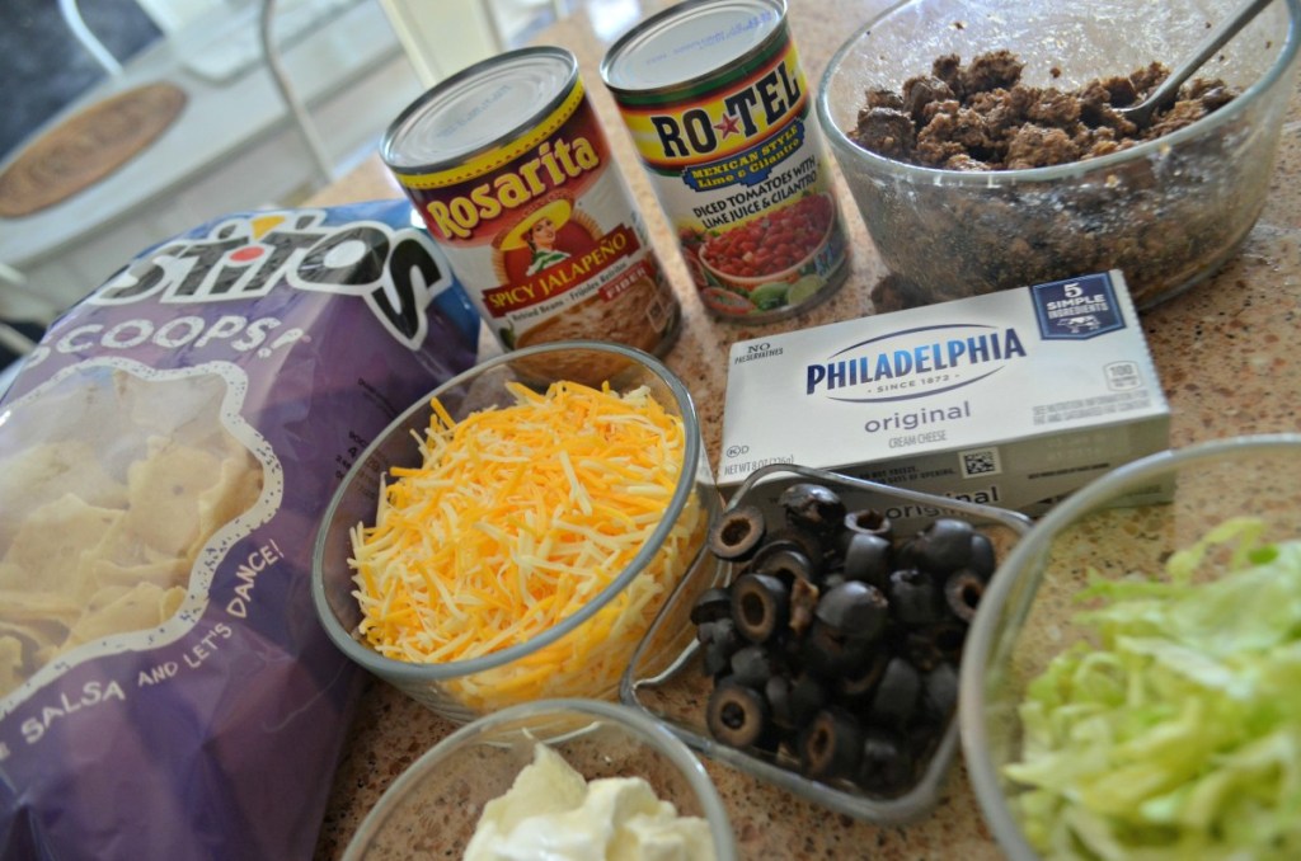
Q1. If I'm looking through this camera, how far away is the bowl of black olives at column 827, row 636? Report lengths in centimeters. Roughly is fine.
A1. 30 cm

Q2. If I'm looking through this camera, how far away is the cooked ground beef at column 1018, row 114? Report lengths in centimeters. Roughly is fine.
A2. 39 cm

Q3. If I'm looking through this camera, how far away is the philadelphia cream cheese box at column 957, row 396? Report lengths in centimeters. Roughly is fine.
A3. 35 cm

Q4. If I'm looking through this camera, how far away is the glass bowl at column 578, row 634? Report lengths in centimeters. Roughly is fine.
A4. 33 cm

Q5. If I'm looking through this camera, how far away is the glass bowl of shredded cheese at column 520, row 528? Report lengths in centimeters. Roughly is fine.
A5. 36 cm

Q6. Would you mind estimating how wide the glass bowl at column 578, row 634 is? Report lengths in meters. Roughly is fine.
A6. 0.12 m

